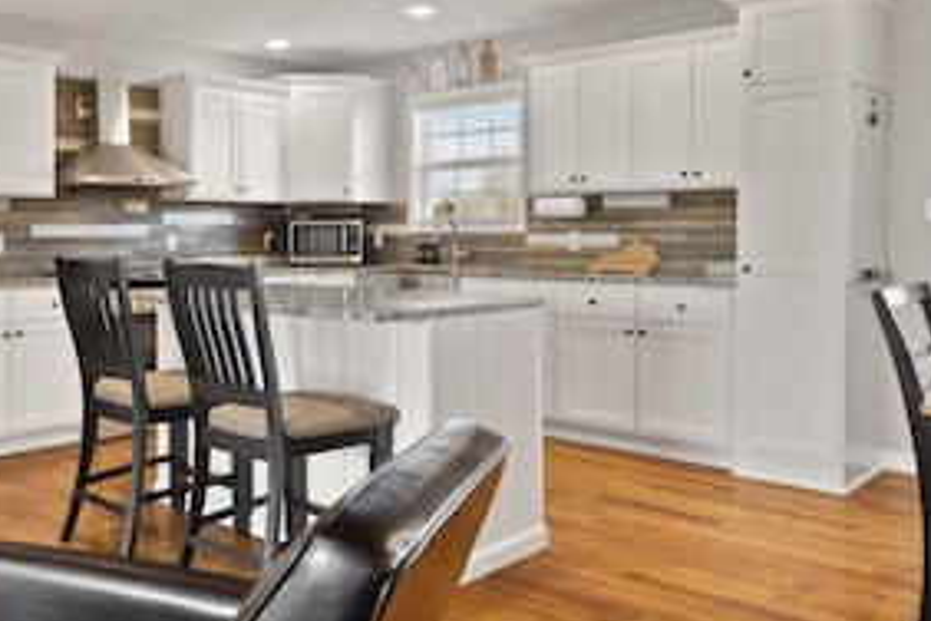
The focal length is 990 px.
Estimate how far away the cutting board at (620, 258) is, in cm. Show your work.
Edges: (591, 262), (660, 262)
Physical size ≈ 37.9 cm
Size in pixels = 660 − 591 = 69 px
Distance from the camera = focal length × physical size / size in pixels = 990 × 37.9 / 69 = 543.8 cm
